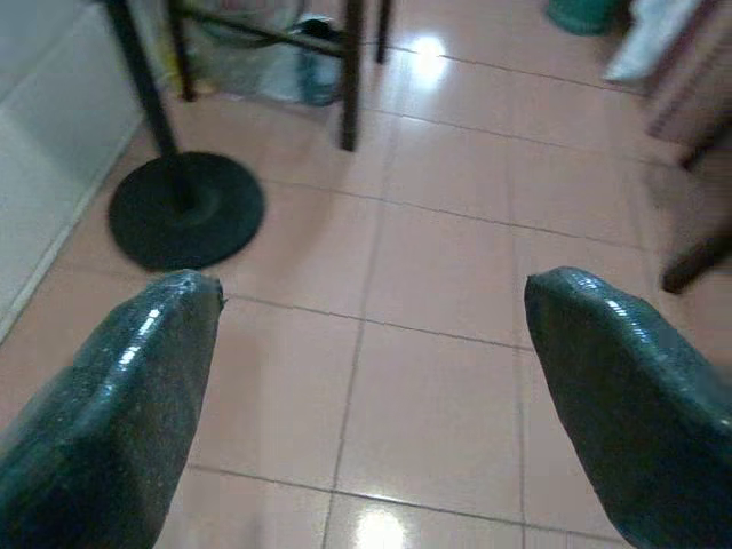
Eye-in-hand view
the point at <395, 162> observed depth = 1.002 m.
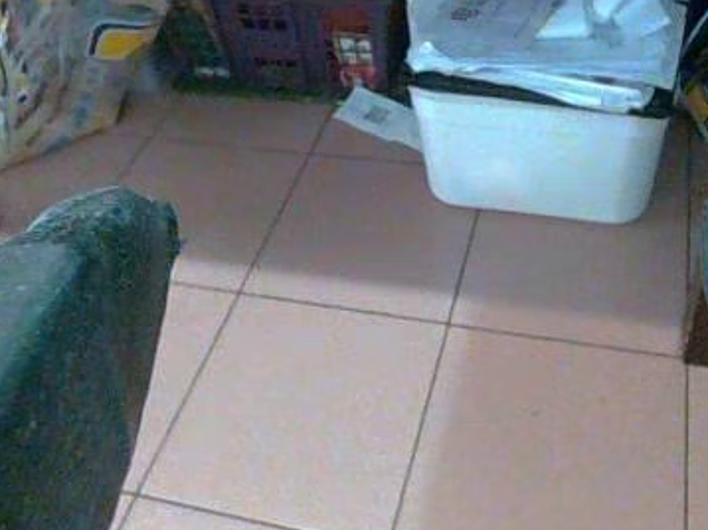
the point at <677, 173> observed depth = 1.049 m.
